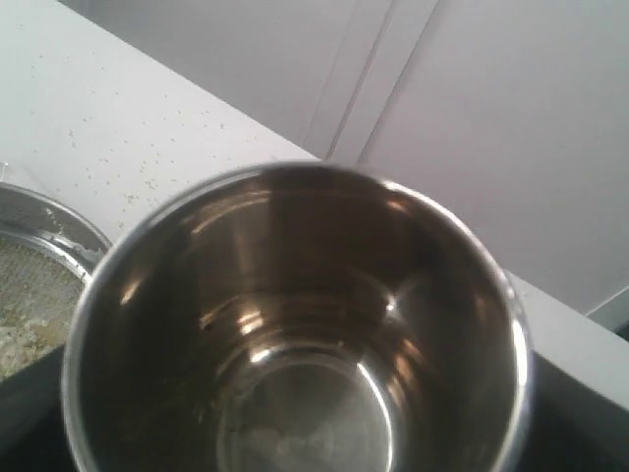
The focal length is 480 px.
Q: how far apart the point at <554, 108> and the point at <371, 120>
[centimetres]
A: 33.6
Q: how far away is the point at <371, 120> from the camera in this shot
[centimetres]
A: 98.0
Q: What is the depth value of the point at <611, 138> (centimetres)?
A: 75.1
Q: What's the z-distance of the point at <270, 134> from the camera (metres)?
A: 0.517
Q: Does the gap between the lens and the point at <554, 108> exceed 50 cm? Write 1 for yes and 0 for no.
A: 1
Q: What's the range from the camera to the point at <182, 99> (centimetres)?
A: 52.1
